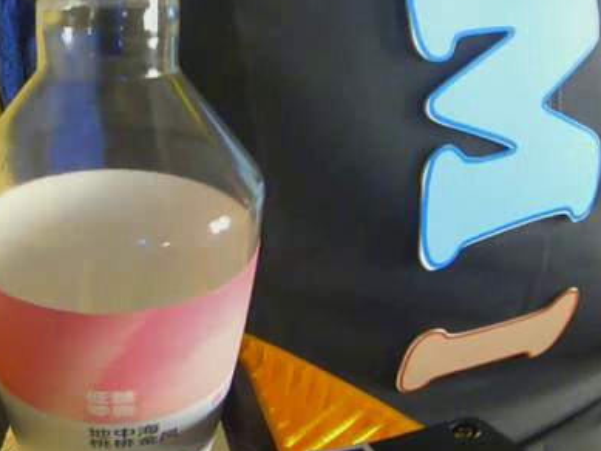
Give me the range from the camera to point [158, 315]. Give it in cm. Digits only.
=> 7.9
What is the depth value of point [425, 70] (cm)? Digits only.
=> 46.8
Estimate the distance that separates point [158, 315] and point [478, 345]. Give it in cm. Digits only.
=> 71.9
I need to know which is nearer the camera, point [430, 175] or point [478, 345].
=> point [430, 175]
